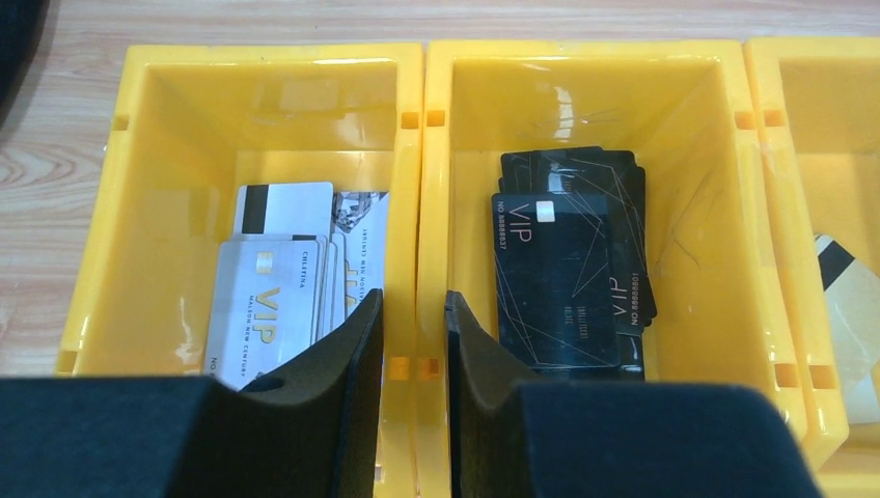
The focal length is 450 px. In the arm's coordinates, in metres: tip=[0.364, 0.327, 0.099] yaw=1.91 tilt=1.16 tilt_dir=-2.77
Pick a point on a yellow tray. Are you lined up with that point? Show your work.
Yellow tray: at (438, 91)
Going straight down, the gripper lands at: (418, 304)
Gap right in the picture ~ 0.007 m
Gap up in the picture ~ 0.078 m
Picture right, in the arm's axes = (cos(yaw), sin(yaw)) = (cos(1.91), sin(1.91)) = (-0.333, 0.943)
Picture up, in the arm's axes = (-sin(yaw), cos(yaw)) = (-0.943, -0.333)
Move = gap right * picture right + gap up * picture up = 0.007 * (-0.333, 0.943) + 0.078 * (-0.943, -0.333) = (-0.076, -0.019) m
Target = tip + move = (0.364, 0.327) + (-0.076, -0.019) = (0.288, 0.308) m
Length of the move = sqrt((-0.076)**2 + (-0.019)**2) = 0.078 m
Lined up (within 0.02 m)? 0.078 >= 0.02, so no
